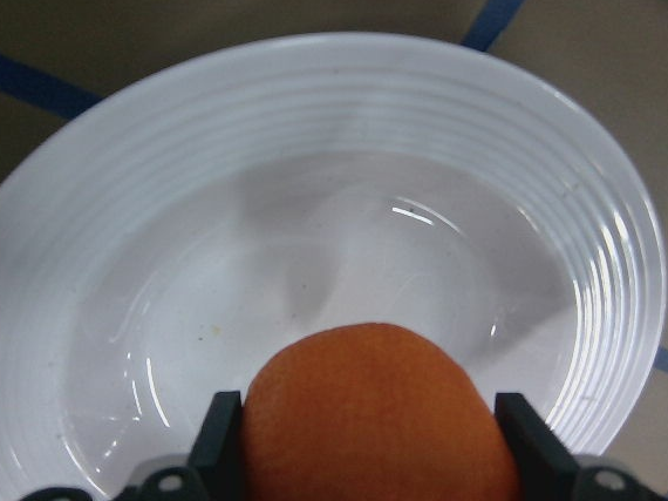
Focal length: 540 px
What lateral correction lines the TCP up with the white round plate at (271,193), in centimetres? Left: 2.6 cm.
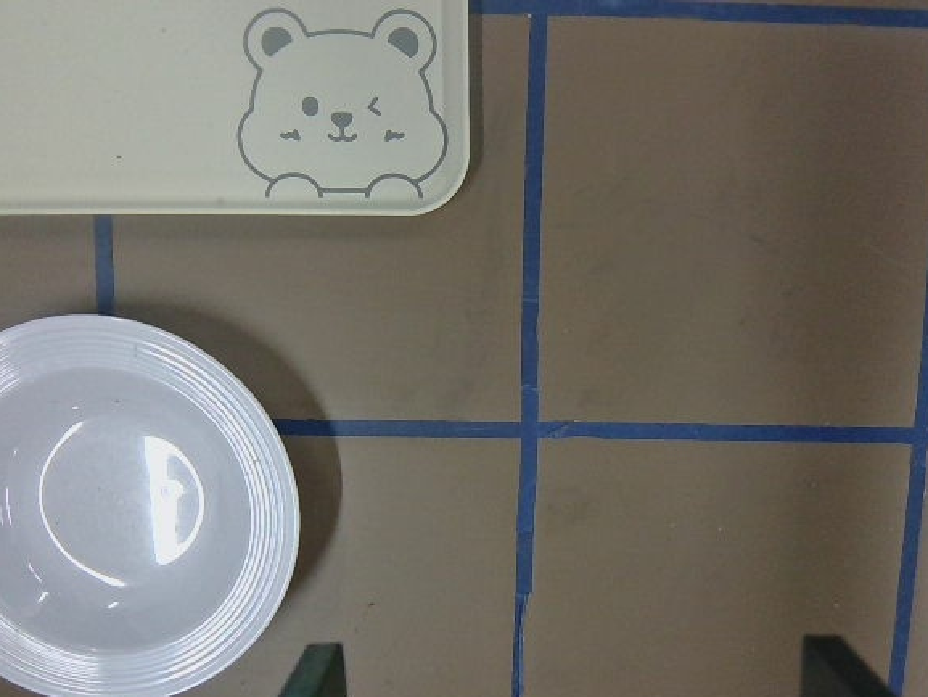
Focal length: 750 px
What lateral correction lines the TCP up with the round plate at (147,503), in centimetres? Left: 22.9 cm.
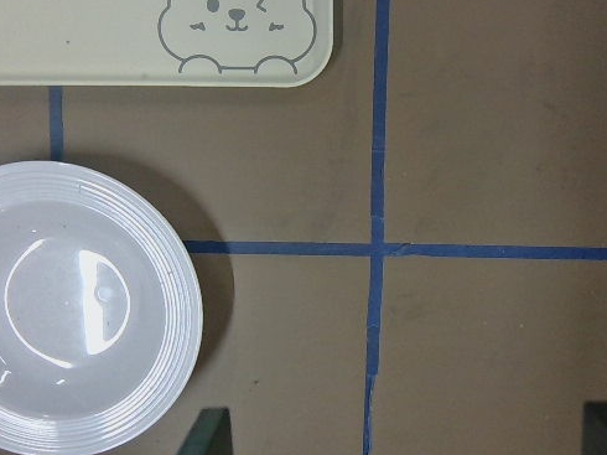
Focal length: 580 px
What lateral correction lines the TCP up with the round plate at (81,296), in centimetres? Left: 22.9 cm.
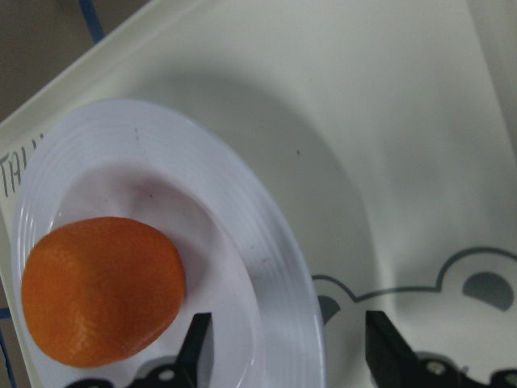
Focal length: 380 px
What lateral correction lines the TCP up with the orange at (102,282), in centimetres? Left: 8.0 cm.
